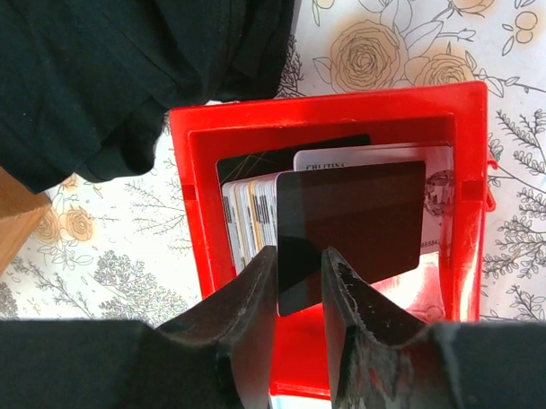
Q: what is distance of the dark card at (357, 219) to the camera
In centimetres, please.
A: 15 centimeters
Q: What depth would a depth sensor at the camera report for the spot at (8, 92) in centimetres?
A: 24 centimeters
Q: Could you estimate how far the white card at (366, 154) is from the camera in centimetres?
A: 15 centimeters
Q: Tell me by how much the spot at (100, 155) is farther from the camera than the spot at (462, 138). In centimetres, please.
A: 13 centimeters
